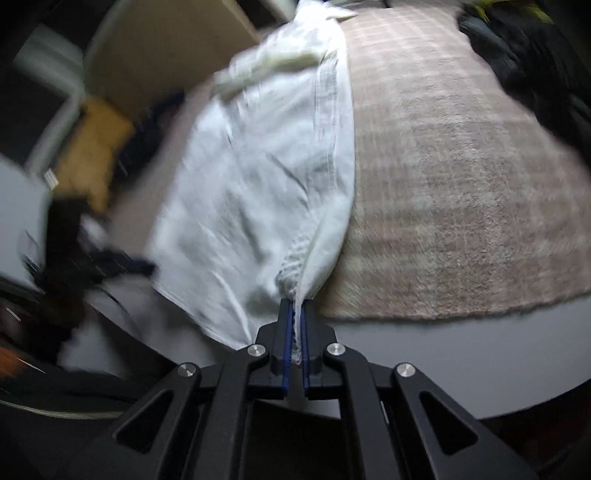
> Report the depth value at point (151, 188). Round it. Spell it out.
Thirty-nine centimetres
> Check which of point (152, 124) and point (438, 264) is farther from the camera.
Point (152, 124)
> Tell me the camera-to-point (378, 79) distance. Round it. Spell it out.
Nineteen centimetres
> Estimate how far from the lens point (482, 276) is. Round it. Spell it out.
Ten centimetres
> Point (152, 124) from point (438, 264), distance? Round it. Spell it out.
Sixty-two centimetres
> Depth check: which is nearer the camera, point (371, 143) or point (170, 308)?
Point (371, 143)
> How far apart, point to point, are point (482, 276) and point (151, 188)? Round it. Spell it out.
Fifty-one centimetres
